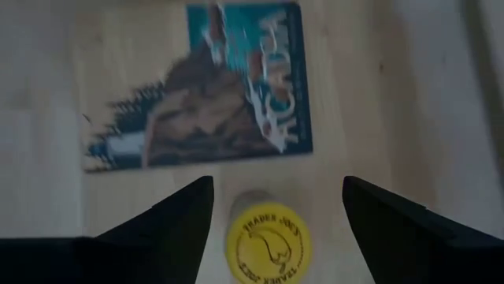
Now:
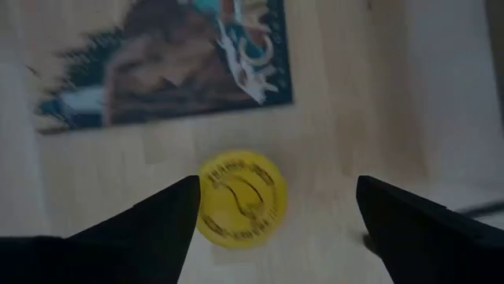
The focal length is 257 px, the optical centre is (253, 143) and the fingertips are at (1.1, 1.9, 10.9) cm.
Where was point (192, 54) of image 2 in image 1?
[223, 107]
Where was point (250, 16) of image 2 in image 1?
[276, 75]
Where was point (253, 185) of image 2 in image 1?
[283, 235]
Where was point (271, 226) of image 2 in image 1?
[297, 273]
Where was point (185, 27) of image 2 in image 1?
[218, 84]
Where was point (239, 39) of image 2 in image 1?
[265, 95]
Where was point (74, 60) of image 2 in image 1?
[122, 109]
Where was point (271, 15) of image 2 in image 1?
[294, 74]
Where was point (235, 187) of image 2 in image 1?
[267, 237]
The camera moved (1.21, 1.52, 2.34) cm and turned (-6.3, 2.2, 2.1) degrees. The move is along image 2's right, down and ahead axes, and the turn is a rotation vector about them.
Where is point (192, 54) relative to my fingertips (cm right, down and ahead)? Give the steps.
Match in image 1: (223, 107)
Lens distortion: small
With the camera's turn undone = (223, 107) rotated by (6.3, -2.2, -2.1) degrees = (210, 79)
Shift in y = 79 − 54 = 25 px
Pixels from centre = 79 − 143 = -64 px
Depth = (focal length × move down − pixels from centre × move ahead) / shift = (257 × 1.52 − (-64) × 2.34) / 25 = (390.64 − (-149.76)) / 25 = 540.4 / 25 = 21.6 cm
Right of the camera = (x − centre x) × depth / focal length = (192 − 253) × 21.6 / 257 = -5.1 cm
Down from the camera = (y − centre y) × depth / focal length = (54 − 143) × 21.6 / 257 = -7.5 cm
Offset = (right, down, depth) − fingertips = (-5.1, -7.5, 21.6) − (1.1, 1.9, 10.9) = (-6.2, -9.4, 10.7) cm
Between the fingers? no
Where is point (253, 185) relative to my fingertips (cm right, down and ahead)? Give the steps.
Match in image 1: (283, 235)
Lens distortion: small
With the camera's turn undone = (283, 235) rotated by (6.3, -2.2, -2.1) degrees = (275, 203)
Shift in x = 275 − 253 = 22 px
Pixels from centre = 275 − 253 = 22 px
Depth = (focal length × move right − pixels from centre × move ahead) / shift = (257 × 1.21 − 22 × 2.34) / 22 = (310.97 − 51.48) / 22 = 259.49 / 22 = 11.8 cm
Right of the camera = (x − centre x) × depth / focal length = (253 − 253) × 11.8 / 257 = 0.0 cm
Down from the camera = (y − centre y) × depth / focal length = (185 − 143) × 11.8 / 257 = 1.9 cm
Offset = (right, down, depth) − fingertips = (0.0, 1.9, 11.8) − (1.1, 1.9, 10.9) = (-1.1, 0.0, 0.9) cm
Between the fingers? maybe
